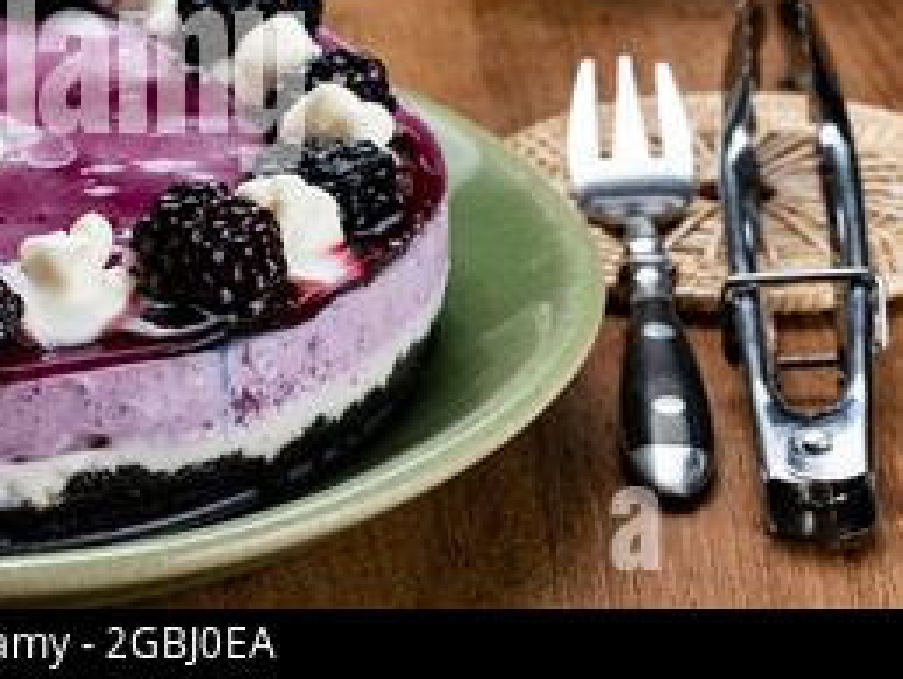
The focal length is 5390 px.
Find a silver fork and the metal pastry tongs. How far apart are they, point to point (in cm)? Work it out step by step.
Silver fork: at (645, 274), depth ≈ 95.7 cm
Metal pastry tongs: at (789, 435), depth ≈ 90.6 cm
Difference in the image plane ≈ 3.2 cm
Depth difference = 95.7 - 90.6 = 5.1 cm
Straight-line distance = √(difference in the image plane² + depth difference²) = √(3.2² + 5.1²) = 6.0 cm
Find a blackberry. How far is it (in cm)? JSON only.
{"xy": [208, 250], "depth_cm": 85.3}
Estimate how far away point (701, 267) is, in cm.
98.2
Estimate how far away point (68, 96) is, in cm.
94.3
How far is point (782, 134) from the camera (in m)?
1.03
